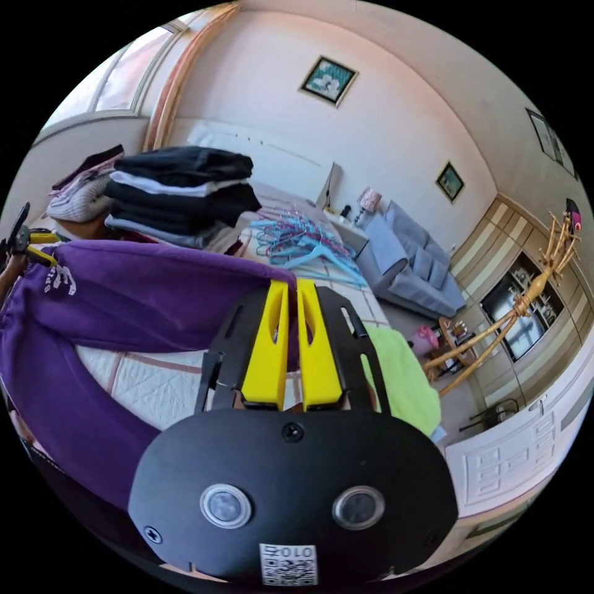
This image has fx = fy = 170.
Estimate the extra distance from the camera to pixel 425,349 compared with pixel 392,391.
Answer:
It's 1.015 m farther away.
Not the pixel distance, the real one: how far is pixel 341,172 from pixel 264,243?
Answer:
I'd say 1.565 m.
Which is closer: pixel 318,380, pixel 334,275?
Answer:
The nearer one is pixel 318,380.
